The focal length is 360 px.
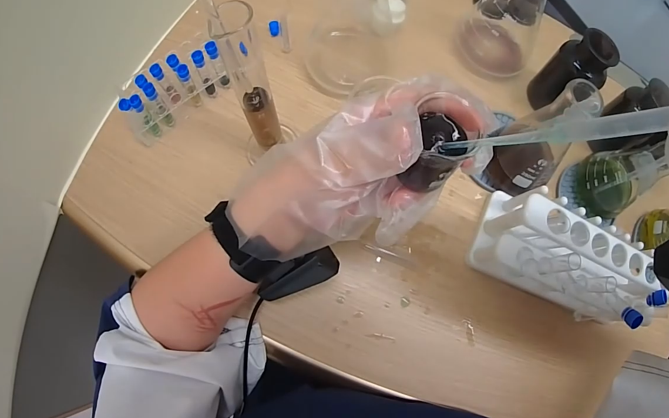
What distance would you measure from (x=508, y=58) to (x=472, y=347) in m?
0.344

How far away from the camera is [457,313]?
336 mm

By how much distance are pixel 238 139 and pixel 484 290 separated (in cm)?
29.9

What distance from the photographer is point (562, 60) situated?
0.317 metres

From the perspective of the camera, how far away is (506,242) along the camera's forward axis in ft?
0.904

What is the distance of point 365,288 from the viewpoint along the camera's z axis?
0.341 m

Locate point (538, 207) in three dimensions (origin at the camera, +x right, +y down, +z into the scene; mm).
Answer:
(157, 2, 249)

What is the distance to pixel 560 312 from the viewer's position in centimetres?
33.6

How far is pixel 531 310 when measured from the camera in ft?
1.111

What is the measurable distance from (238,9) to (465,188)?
1.180 ft

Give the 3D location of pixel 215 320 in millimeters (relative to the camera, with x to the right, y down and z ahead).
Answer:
(-101, 94, 281)

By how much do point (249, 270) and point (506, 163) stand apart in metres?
0.265

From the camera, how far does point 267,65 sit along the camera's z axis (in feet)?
1.275

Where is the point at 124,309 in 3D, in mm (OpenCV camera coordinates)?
(-192, 94, 279)

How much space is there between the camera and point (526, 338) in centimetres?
32.9

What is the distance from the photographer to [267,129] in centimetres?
29.8
